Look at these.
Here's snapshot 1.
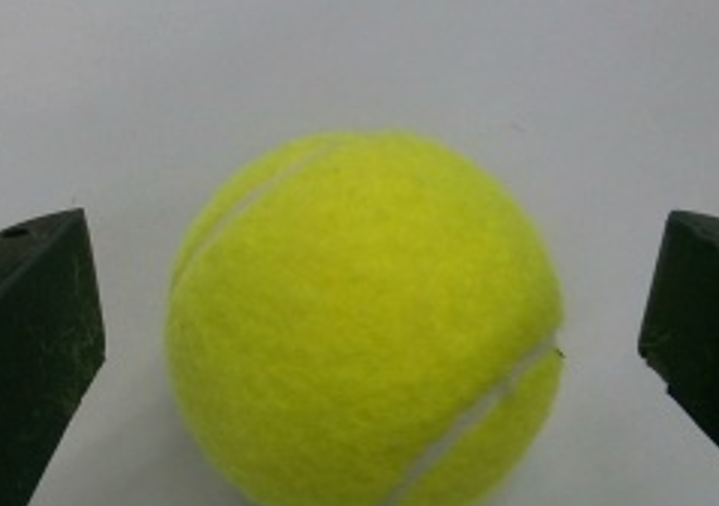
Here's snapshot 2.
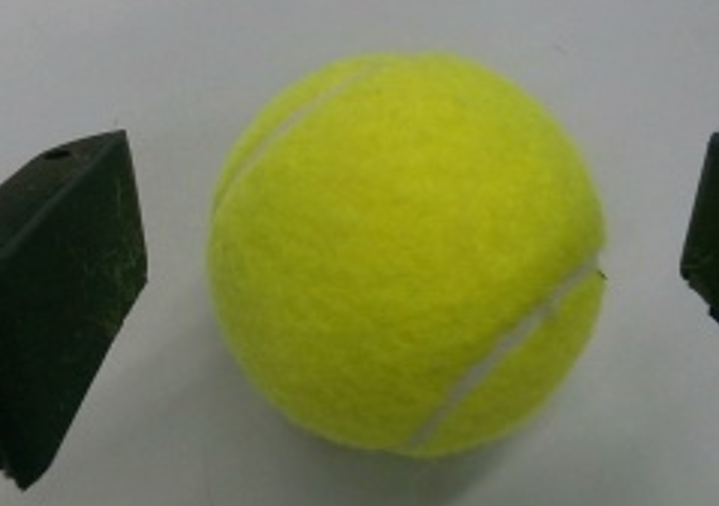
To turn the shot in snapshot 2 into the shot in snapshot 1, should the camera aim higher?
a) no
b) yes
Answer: b) yes
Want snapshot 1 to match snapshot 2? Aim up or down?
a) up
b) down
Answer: b) down
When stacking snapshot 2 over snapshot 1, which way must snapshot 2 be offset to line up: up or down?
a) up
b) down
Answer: b) down
